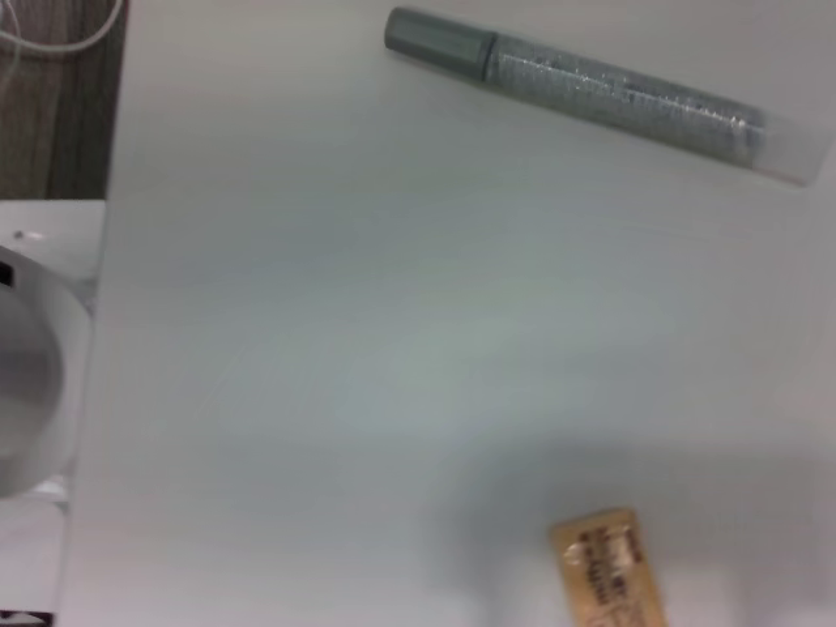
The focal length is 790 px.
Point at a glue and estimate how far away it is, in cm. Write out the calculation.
Location: (601, 92)
Opposite edges: (594, 122), (611, 65)
Size in pixels = √((611 - 594)² + (122 - 65)²) = 59 px
Actual size ≈ 1.6 cm
Distance from the camera = focal length × actual size / size in pixels = 790 × 1.6 / 59 = 21.4 cm
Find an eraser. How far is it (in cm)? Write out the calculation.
Location: (608, 568)
Opposite edges: (566, 587), (648, 564)
Size in pixels = √((648 - 566)² + (587 - 564)²) = 85 px
Actual size ≈ 2.2 cm
Distance from the camera = focal length × actual size / size in pixels = 790 × 2.2 / 85 = 20.4 cm
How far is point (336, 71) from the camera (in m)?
0.246
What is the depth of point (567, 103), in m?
0.231
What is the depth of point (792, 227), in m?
0.224
